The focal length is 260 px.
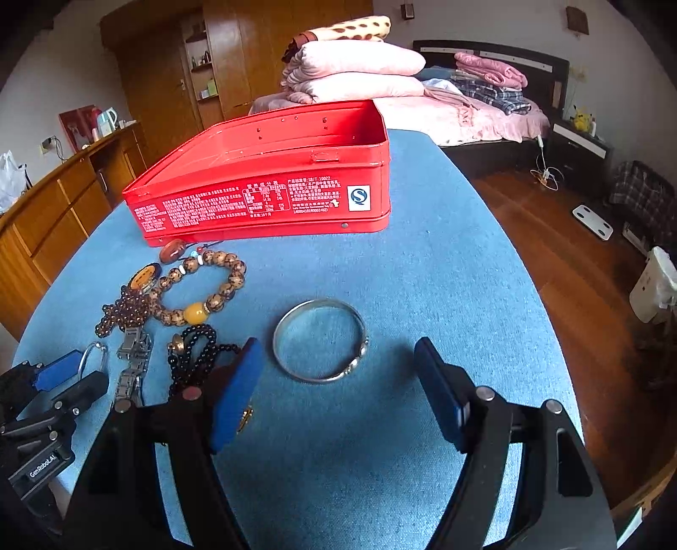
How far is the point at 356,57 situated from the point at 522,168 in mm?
1389

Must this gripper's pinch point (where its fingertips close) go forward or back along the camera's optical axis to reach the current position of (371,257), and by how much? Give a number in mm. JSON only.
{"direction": "forward", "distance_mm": 45}

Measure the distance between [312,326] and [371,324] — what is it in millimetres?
32

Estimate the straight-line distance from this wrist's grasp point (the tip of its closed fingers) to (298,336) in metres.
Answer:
0.025

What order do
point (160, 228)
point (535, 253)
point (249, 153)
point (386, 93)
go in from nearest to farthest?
point (160, 228)
point (249, 153)
point (535, 253)
point (386, 93)

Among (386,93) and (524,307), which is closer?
(524,307)

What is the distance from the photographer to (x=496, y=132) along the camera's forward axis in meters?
1.124

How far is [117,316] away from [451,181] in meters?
0.341

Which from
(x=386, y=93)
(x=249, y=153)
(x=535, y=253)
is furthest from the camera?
(x=386, y=93)

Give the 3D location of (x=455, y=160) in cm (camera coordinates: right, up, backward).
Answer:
(58.4, 59.3, -112.4)

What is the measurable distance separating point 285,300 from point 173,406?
0.099 meters

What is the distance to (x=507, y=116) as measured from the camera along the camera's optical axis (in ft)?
3.570

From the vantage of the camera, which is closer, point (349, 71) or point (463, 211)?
point (463, 211)

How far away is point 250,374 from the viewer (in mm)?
95

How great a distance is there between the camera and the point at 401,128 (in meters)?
0.919

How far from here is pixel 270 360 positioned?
12.7 centimetres

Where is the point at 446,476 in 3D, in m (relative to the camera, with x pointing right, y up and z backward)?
(0.045, -0.083, -0.078)

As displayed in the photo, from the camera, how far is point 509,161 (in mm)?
1314

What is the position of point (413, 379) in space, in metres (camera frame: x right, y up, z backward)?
(0.035, -0.048, -0.113)

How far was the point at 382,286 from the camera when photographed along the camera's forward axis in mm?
155

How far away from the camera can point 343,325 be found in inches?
5.45

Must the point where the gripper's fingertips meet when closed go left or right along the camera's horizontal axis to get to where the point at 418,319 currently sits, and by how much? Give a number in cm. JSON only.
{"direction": "right", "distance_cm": 4.2}

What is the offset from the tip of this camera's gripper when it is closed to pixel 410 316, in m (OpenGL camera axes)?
(0.038, 0.015, -0.009)

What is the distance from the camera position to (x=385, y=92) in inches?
39.56

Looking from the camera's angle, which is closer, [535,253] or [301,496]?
[301,496]

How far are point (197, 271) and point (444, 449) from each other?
0.649 ft

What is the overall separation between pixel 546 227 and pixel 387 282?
1331 mm
